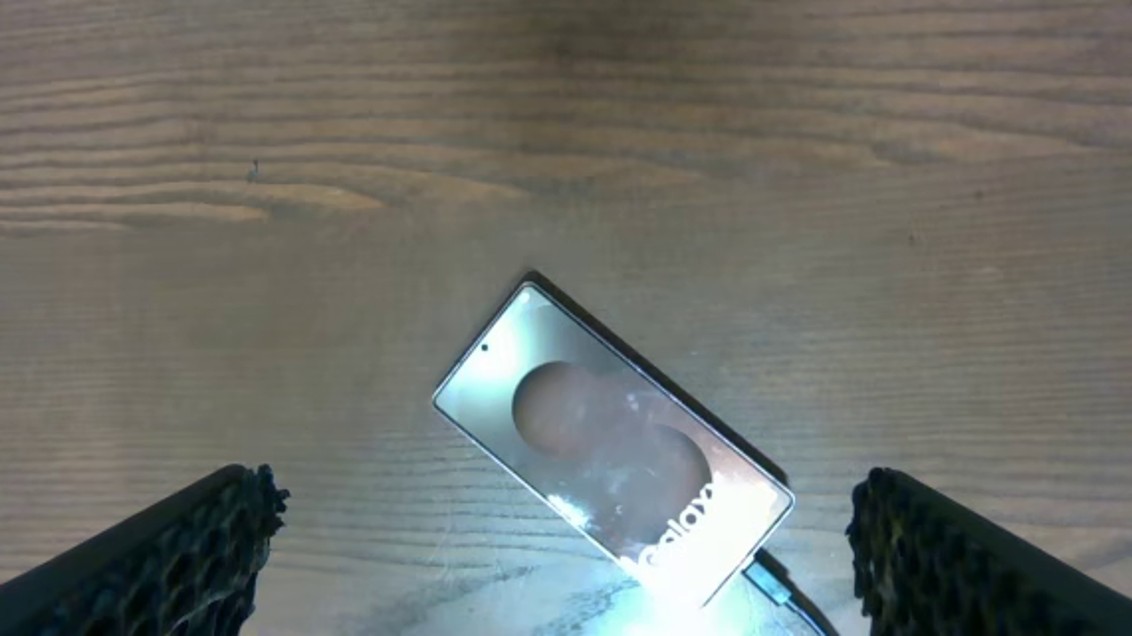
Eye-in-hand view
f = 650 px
The actual length of the phone at column 569, row 411 is close to 0.16 meters.
A grasp on the phone at column 569, row 411 requires a jaw opening of about 0.08 meters.
